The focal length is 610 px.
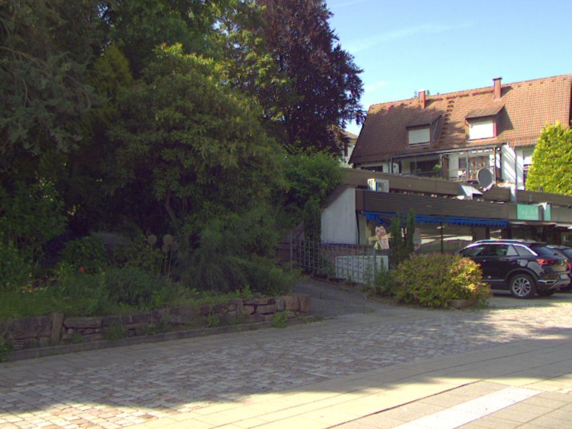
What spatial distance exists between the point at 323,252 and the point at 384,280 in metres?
3.10

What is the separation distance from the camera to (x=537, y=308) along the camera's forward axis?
13.4m

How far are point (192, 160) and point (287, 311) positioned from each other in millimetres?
2943

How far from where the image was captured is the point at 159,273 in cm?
1083

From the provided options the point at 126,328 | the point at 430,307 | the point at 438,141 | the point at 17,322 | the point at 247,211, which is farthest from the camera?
the point at 438,141

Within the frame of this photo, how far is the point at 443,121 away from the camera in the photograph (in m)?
58.0

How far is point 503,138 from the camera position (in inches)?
2090

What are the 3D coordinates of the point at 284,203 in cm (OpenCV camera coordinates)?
(-7, -31, 1859)

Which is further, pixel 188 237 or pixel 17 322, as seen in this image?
pixel 188 237

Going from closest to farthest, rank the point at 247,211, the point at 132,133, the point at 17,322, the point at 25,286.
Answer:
the point at 17,322, the point at 25,286, the point at 132,133, the point at 247,211

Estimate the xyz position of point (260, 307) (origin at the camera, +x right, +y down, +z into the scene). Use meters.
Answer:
(-0.43, 1.48, 9.96)

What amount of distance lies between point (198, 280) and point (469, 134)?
1898 inches

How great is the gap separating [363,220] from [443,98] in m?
43.4

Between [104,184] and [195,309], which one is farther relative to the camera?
[104,184]

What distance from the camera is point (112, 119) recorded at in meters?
10.8

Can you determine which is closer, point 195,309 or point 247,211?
point 195,309

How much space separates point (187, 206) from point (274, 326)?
2.86 m

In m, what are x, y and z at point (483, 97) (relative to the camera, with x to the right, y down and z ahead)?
(17.81, -10.21, 58.36)

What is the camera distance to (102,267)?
9.72 meters

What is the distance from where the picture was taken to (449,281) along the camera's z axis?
1321 cm

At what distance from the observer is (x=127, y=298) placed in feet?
28.4

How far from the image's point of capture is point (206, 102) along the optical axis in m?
10.7

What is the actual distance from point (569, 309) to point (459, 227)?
12.7 meters
